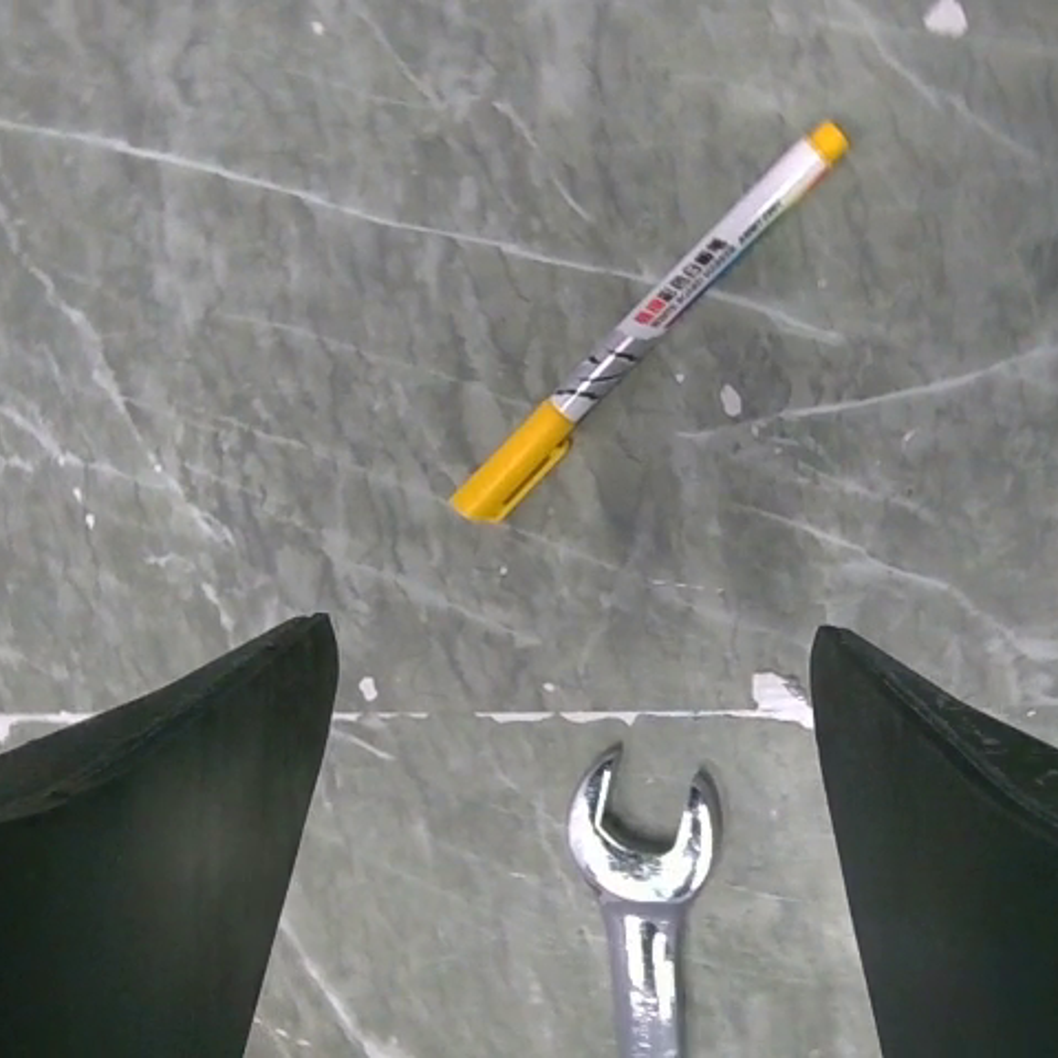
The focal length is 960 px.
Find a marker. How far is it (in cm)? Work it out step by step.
Position in the image: (505, 479)
Opposite edges: (468, 517), (840, 133)
Size in the image = sqrt((840 - 468)**2 + (517 - 133)**2) = 535 px
True size ~ 14.1 cm
Depth = focal length * true size / size in the image = 960 * 14.1 / 535 = 25.3 cm
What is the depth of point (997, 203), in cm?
23.1
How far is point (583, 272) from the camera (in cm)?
26.6
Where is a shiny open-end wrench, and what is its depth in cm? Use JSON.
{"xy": [642, 871], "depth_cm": 26.4}
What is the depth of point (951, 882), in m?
0.09
